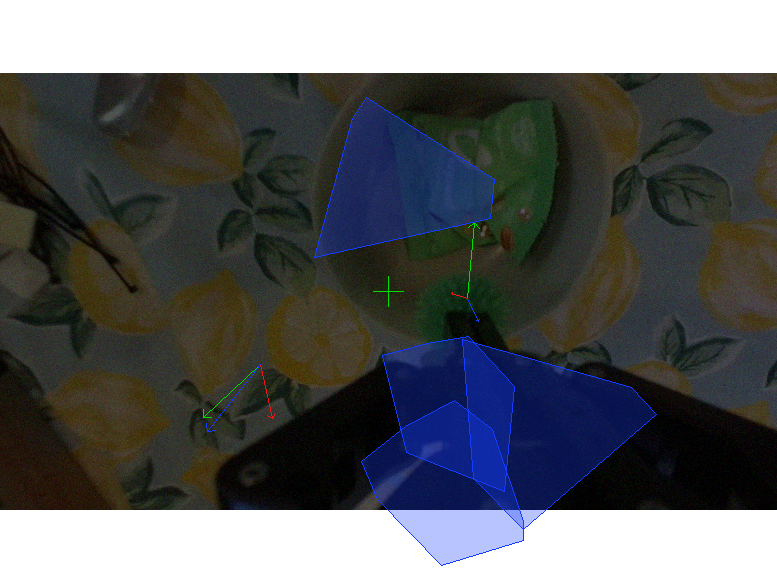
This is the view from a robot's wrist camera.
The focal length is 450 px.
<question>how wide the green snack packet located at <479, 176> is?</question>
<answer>roughly 0.083 meters</answer>
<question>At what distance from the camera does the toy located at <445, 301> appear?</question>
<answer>roughly 0.172 meters</answer>
